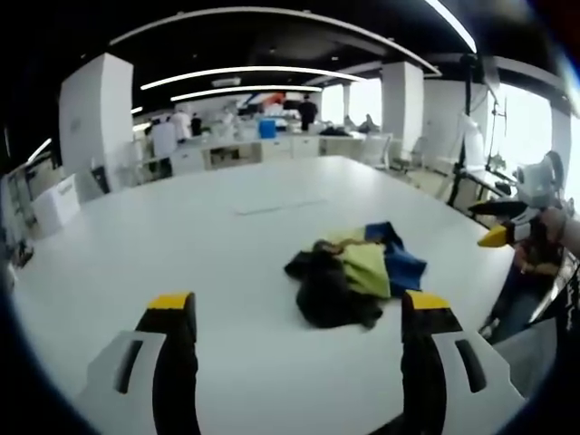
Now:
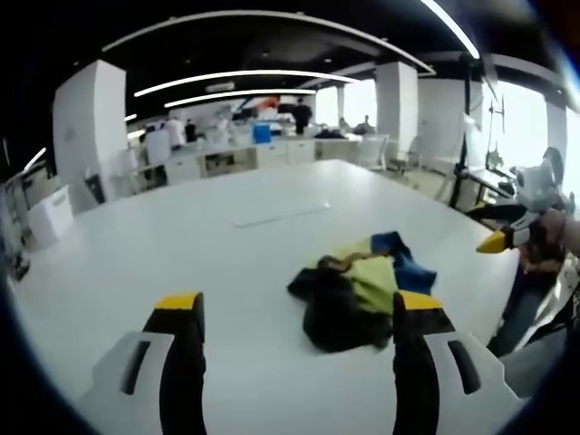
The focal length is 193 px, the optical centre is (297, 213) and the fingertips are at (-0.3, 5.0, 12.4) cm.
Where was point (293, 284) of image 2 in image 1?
[290, 265]
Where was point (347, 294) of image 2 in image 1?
[338, 275]
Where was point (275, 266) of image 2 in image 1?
[274, 250]
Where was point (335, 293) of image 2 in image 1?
[328, 274]
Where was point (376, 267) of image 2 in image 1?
[368, 253]
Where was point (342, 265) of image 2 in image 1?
[335, 249]
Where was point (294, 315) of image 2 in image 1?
[288, 293]
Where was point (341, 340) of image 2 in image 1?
[331, 318]
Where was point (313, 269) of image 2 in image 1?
[308, 252]
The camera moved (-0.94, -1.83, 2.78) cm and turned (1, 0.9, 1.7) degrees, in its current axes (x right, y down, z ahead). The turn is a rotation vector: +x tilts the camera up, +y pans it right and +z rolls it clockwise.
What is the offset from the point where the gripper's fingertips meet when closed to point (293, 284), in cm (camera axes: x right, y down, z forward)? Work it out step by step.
Match in image 1: (290, 265)
Lens distortion: too large to triangulate
Depth: about 30.6 cm
Right of the camera: about -0.5 cm
Down from the camera: about 11.8 cm
Offset = (right, down, depth) - fingertips = (-0.5, 11.8, 30.6) - (-0.3, 5.0, 12.4) = (-0.2, 6.8, 18.2) cm
Between the fingers? no
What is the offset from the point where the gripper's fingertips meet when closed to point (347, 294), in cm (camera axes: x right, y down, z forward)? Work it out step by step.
Match in image 1: (338, 275)
Lens distortion: too large to triangulate
Depth: about 24.6 cm
Right of the camera: about 7.0 cm
Down from the camera: about 11.3 cm
Offset = (right, down, depth) - fingertips = (7.0, 11.3, 24.6) - (-0.3, 5.0, 12.4) = (7.3, 6.3, 12.2) cm
Between the fingers? no
